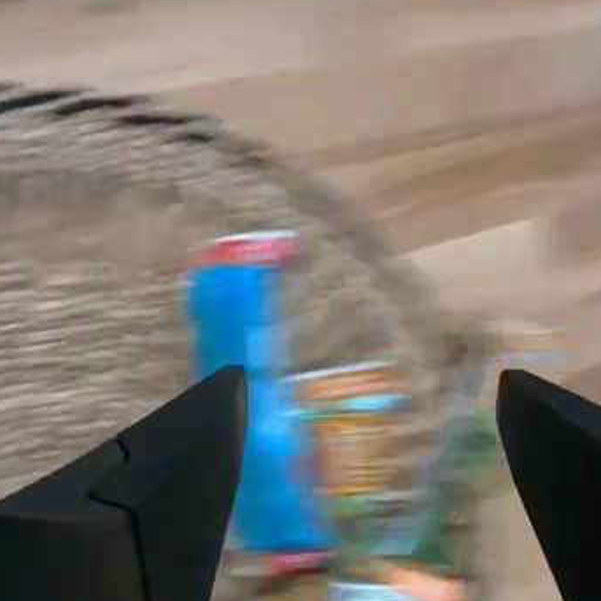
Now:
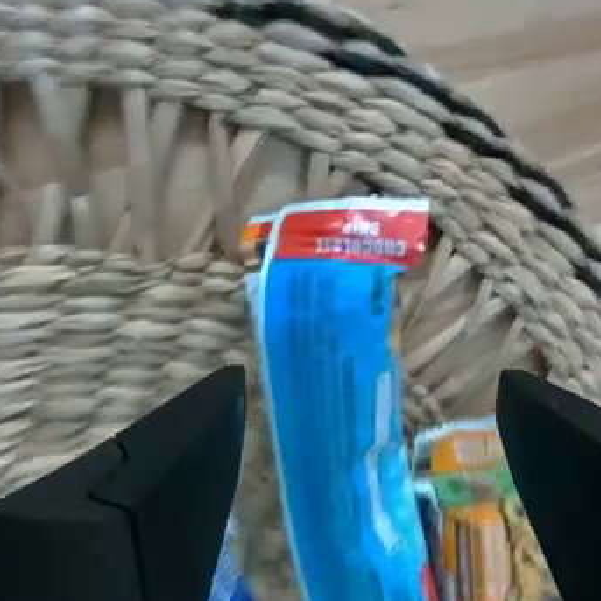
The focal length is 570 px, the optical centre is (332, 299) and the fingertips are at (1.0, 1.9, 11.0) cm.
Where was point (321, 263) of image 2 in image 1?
[240, 270]
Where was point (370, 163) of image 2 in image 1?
[260, 216]
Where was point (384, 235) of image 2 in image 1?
[266, 252]
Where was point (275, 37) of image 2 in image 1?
[204, 149]
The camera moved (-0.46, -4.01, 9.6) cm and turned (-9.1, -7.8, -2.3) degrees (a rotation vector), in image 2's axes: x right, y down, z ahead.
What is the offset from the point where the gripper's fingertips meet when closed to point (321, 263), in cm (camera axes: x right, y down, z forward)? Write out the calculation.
In image 1: (240, 270)
Lens distortion: small
Without the rotation = (240, 270) rotated by (9.1, 7.8, 2.3) degrees = (320, 176)
Shift in y = 176 - 263 = -87 px
Pixels from centre = 176 - 299 = -123 px
Depth = (focal length * move down - pixels from centre * move ahead) / shift = (570 * (-4.01) - (-123) * 9.6) / (-87) = (-2285.7 - (-1180.8)) / (-87) = -1104.9 / (-87) = 12.7 cm
Right of the camera = (x - centre x) * depth / focal length = (321 - 332) * 12.7 / 570 = -0.2 cm
Down from the camera = (y - centre y) * depth / focal length = (263 - 299) * 12.7 / 570 = -0.8 cm
From the fingertips = (right, down, depth) - fingertips = (-0.2, -0.8, 12.7) - (1.0, 1.9, 11.0) = (-1.2, -2.7, 1.7) cm
Between the fingers? no
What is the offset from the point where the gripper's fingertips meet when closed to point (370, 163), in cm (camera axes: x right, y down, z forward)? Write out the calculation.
In image 1: (260, 216)
Lens distortion: small
Without the rotation = (260, 216) rotated by (9.1, 7.8, 2.3) degrees = (342, 120)
Shift in y = 120 - 163 = -43 px
Pixels from centre = 120 - 299 = -179 px
Depth = (focal length * move down - pixels from centre * move ahead) / shift = (570 * (-4.01) - (-179) * 9.6) / (-43) = (-2285.7 - (-1718.4)) / (-43) = -567.3 / (-43) = 13.2 cm
Right of the camera = (x - centre x) * depth / focal length = (370 - 332) * 13.2 / 570 = 0.9 cm
Down from the camera = (y - centre y) * depth / focal length = (163 - 299) * 13.2 / 570 = -3.1 cm
From the fingertips = (right, down, depth) - fingertips = (0.9, -3.1, 13.2) - (1.0, 1.9, 11.0) = (-0.1, -5.0, 2.2) cm
Between the fingers? no
